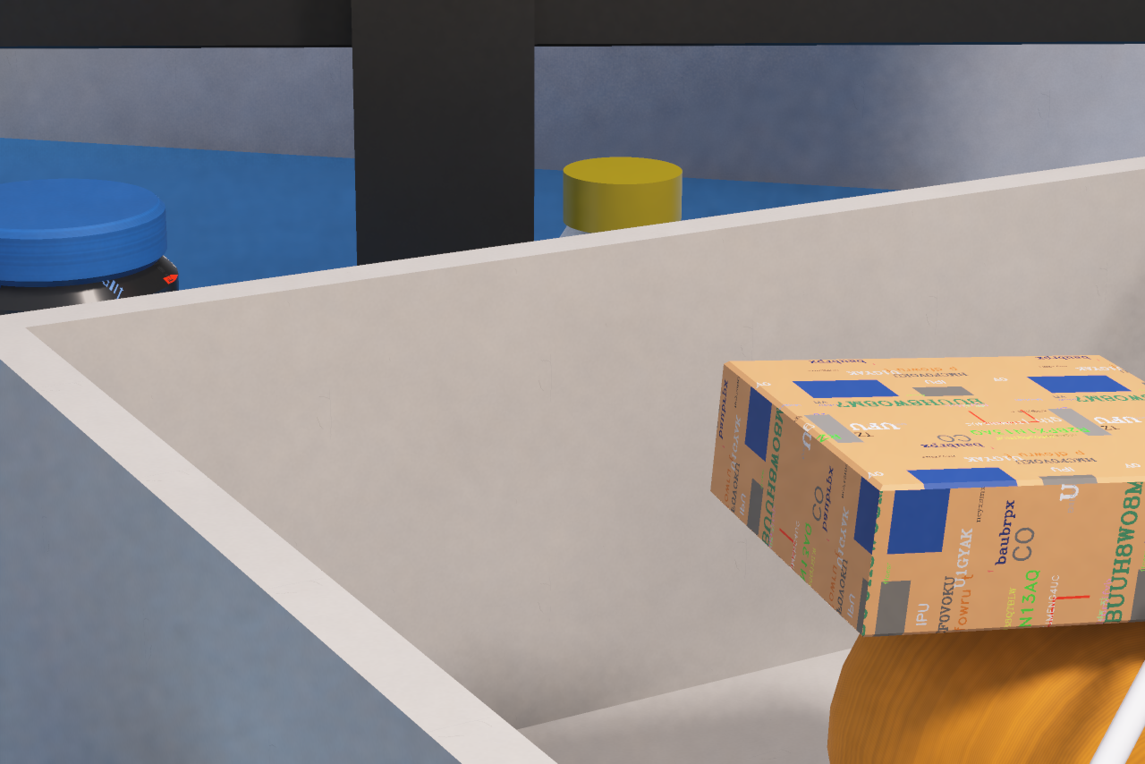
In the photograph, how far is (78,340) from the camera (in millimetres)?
512

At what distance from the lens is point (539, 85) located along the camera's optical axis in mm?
1154

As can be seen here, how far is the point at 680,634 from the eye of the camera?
0.612m

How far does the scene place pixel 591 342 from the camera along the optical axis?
0.575 metres

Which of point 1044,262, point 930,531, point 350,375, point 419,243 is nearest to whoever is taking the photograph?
point 930,531

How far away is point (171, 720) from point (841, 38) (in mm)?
424

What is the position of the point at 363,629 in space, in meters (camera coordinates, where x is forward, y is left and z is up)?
(0.363, 0.030, -0.036)

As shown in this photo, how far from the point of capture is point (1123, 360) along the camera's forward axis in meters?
0.661

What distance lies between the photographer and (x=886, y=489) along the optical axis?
1.397 feet

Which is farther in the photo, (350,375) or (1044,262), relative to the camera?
(1044,262)

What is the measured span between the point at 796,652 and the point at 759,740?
47 millimetres

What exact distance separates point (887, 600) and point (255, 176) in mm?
755

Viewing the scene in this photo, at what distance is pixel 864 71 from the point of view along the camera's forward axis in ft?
3.667

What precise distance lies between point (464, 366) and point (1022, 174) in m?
0.168

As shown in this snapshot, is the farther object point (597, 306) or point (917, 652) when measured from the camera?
point (597, 306)

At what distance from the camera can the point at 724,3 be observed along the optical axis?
0.778 meters

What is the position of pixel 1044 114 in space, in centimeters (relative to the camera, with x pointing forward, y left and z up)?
(110.5, -21.0, 11.9)

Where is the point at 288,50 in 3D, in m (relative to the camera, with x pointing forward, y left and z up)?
(1.176, 0.134, 0.157)

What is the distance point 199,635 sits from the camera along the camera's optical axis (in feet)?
1.331

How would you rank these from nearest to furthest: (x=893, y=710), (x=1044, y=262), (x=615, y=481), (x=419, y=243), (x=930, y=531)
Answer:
(x=930, y=531) < (x=893, y=710) < (x=615, y=481) < (x=1044, y=262) < (x=419, y=243)

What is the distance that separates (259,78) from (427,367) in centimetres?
65.4

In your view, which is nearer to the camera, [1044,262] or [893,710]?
[893,710]

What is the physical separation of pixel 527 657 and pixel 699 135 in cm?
58.5
